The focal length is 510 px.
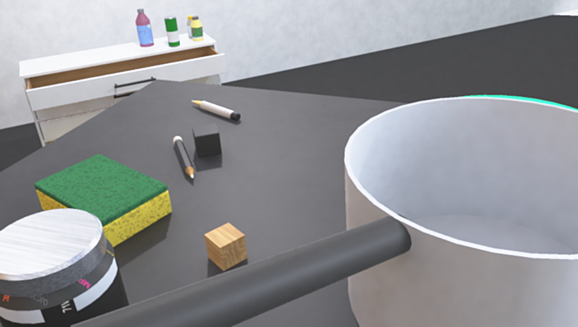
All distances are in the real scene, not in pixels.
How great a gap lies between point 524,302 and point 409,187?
0.191m

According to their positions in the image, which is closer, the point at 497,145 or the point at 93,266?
the point at 93,266

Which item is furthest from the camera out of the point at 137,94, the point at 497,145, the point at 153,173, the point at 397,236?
the point at 137,94

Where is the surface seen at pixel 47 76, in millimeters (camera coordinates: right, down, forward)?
(-1033, -372, 2194)

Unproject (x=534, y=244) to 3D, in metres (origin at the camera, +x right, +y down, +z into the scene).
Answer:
(0.200, 0.067, 0.420)

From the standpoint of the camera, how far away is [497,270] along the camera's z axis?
251 millimetres

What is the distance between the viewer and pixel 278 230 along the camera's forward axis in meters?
0.462

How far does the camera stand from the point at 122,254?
0.444 metres

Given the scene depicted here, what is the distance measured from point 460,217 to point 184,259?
24.5cm

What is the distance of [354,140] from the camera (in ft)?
1.182

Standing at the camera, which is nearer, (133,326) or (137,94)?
(133,326)

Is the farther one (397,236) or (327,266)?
(397,236)

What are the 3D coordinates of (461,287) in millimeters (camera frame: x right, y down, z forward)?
(89, 64, 266)

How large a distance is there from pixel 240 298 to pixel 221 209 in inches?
11.50

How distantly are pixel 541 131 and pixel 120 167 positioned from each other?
0.385m

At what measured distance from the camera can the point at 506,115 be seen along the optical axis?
0.409m

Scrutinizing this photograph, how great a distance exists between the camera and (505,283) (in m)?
0.254

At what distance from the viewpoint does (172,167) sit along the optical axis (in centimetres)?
57.4

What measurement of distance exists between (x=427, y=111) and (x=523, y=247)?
0.448 ft

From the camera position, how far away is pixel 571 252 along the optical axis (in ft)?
1.343

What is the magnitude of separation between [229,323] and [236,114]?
482 millimetres

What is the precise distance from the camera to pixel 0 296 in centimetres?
26.4

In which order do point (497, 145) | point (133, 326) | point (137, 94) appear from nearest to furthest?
point (133, 326) → point (497, 145) → point (137, 94)
